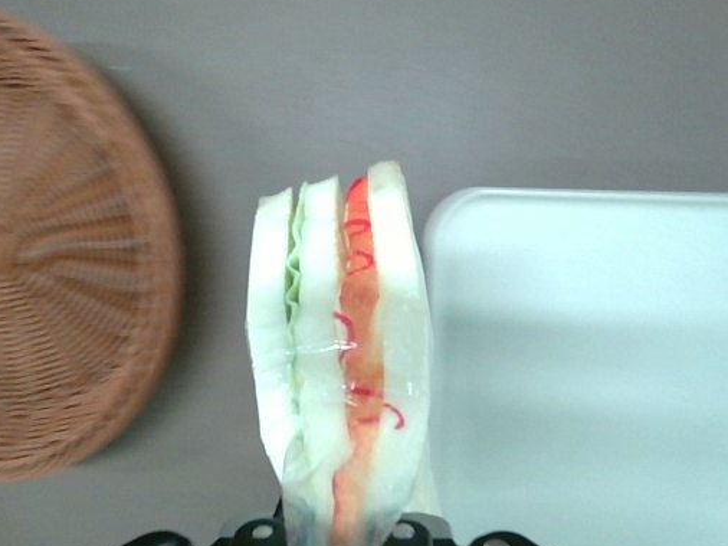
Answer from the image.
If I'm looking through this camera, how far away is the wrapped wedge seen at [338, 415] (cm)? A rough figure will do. The estimated depth of the wrapped wedge seen at [338, 415] from the camera is 13 cm.
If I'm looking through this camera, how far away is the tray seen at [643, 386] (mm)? From the viewpoint of this photo, the tray seen at [643, 386] is 350 mm away.
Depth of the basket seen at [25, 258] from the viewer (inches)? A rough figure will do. The camera is separated from the basket seen at [25, 258] by 15 in.
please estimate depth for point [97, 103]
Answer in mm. From the lens, point [97, 103] is about 322 mm away.
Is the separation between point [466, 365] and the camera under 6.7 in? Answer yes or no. no
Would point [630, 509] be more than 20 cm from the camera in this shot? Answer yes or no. yes
